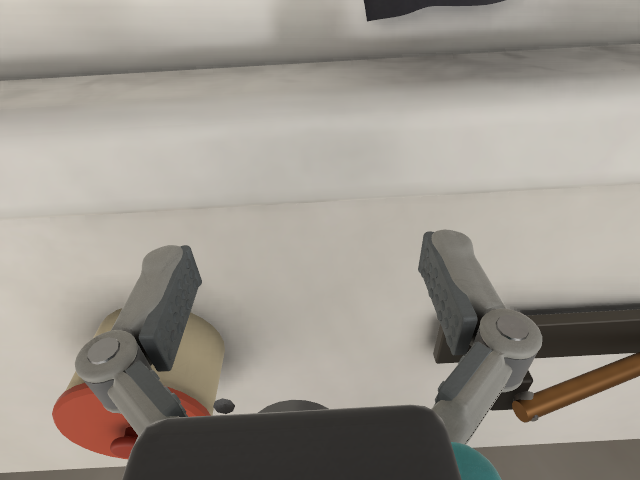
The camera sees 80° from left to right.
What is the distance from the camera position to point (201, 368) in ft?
0.992

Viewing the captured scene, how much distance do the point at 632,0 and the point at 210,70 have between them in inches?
8.17

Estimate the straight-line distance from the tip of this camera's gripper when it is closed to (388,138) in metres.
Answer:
0.068

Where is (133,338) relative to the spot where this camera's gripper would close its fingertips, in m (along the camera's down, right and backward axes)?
(0.018, -0.040, 0.032)

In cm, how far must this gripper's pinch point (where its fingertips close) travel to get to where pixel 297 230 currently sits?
15.5

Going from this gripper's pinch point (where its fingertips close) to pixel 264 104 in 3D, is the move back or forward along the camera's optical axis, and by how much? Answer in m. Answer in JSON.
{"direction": "forward", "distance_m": 0.034}

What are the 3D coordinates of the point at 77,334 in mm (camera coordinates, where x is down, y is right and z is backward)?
(84, -216, -339)

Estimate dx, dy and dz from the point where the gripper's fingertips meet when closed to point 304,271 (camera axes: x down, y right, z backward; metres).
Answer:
(0.020, -0.009, -0.179)

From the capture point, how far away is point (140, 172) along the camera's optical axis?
6.46 inches

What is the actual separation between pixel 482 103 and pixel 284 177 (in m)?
0.087

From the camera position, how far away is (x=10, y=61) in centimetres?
19.2

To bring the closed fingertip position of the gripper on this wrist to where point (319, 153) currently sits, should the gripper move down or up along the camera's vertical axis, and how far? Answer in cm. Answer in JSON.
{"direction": "up", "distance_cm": 4.1}

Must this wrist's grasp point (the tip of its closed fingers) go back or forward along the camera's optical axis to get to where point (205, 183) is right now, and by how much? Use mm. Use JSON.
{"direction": "forward", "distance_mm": 49}

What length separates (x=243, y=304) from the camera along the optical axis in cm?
32.1

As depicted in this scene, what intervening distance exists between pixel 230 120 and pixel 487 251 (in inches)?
8.78

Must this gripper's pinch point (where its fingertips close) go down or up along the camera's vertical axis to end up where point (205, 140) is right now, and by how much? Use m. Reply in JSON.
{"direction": "up", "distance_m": 0.046}

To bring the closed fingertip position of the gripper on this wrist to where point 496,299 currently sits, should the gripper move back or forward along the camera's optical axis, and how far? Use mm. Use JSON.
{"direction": "back", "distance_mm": 27}

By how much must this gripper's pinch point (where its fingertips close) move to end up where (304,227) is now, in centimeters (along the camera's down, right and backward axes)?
(-1.4, -0.7, -15.3)

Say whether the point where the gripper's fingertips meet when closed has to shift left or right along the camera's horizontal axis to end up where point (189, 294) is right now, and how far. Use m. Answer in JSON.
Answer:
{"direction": "left", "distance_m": 0.035}

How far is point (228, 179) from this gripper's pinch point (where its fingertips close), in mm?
68
